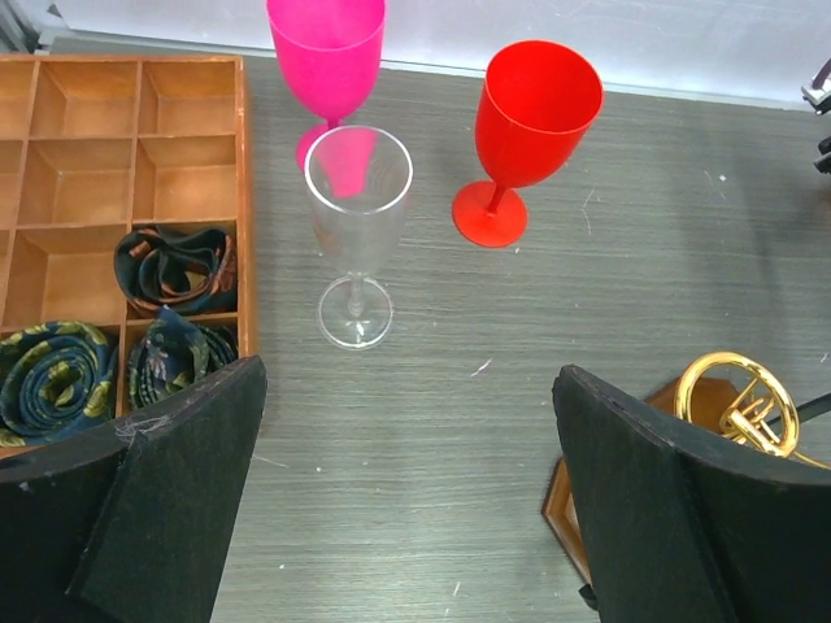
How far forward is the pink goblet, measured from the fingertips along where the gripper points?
The axial distance from the jaws to the pink goblet is 35.1 centimeters.
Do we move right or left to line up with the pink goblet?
Aligning the TCP with the pink goblet requires a shift to the left.
